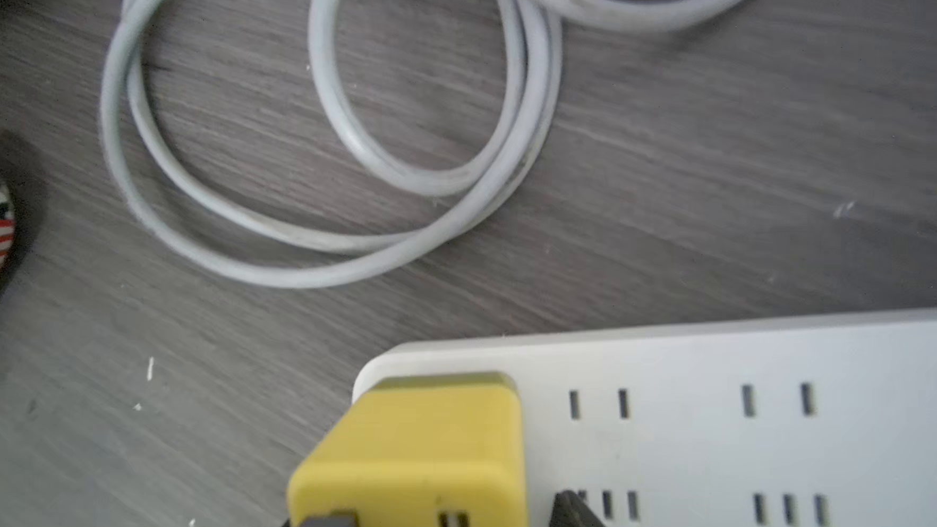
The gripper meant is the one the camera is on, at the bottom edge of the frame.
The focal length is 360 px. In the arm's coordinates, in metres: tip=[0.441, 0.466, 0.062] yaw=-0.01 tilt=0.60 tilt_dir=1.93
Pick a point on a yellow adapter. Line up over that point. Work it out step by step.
Yellow adapter: at (419, 461)
Where the gripper would land: (473, 463)
Offset right in the picture ≈ 0.002 m
Offset up in the picture ≈ 0.022 m
Picture right, in the arm's axes = (cos(yaw), sin(yaw)) = (cos(-0.01), sin(-0.01)) = (1.000, -0.010)
Picture up, in the arm's axes = (-sin(yaw), cos(yaw)) = (0.010, 1.000)
Move = offset right × picture right + offset up × picture up = 0.002 × (1.000, -0.010) + 0.022 × (0.010, 1.000) = (0.002, 0.022) m
Goal = tip + move = (0.441, 0.466) + (0.002, 0.022) = (0.443, 0.488) m
Distance to move = √(0.002² + 0.022²) = 0.022 m
Lined up to begin with (within 0.02 m)? 0.022 ≥ 0.02, so no
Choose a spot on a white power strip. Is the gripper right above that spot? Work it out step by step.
White power strip: at (766, 450)
Where the gripper would land: (473, 463)
Offset right in the picture ≈ 0.077 m
Offset up in the picture ≈ 0.018 m
Picture right, in the arm's axes = (cos(yaw), sin(yaw)) = (cos(-0.01), sin(-0.01)) = (1.000, -0.010)
Picture up, in the arm's axes = (-sin(yaw), cos(yaw)) = (0.010, 1.000)
Move = offset right × picture right + offset up × picture up = 0.077 × (1.000, -0.010) + 0.018 × (0.010, 1.000) = (0.077, 0.017) m
Goal = tip + move = (0.441, 0.466) + (0.077, 0.017) = (0.518, 0.483) m
Distance to move = √(0.077² + 0.017²) = 0.079 m
Lined up (within 0.02 m)? 0.079 ≥ 0.02, so no
